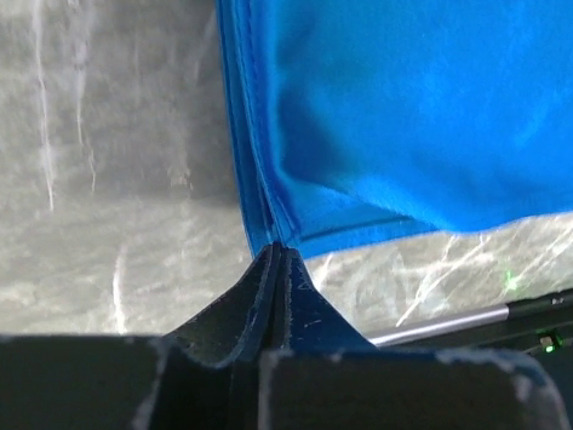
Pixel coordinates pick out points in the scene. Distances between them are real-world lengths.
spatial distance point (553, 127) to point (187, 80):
0.119 m
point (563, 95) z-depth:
0.143 m
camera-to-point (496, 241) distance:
0.204 m
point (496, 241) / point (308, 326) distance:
0.148 m
